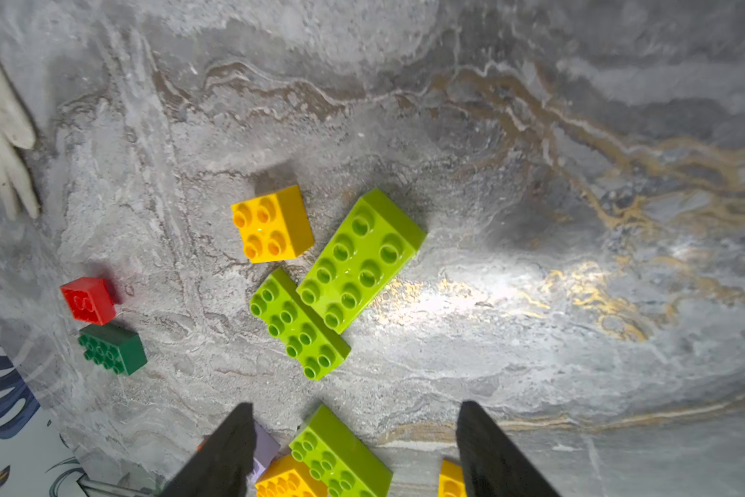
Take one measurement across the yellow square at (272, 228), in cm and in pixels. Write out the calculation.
Actual size ≈ 3.7 cm
Edge pixels: (242, 238), (307, 217)
Apparent size = √((307 − 242)² + (238 − 217)²) = 68 px
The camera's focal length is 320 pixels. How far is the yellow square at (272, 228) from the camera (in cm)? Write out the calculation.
Depth = focal length × actual size / apparent size = 320 × 3.7 / 68 = 17.4 cm
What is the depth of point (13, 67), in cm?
24.4
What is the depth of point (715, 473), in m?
0.129
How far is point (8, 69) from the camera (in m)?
0.248
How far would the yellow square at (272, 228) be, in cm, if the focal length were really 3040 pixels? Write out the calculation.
Depth = focal length × actual size / apparent size = 3040 × 3.7 / 68 = 165.4 cm
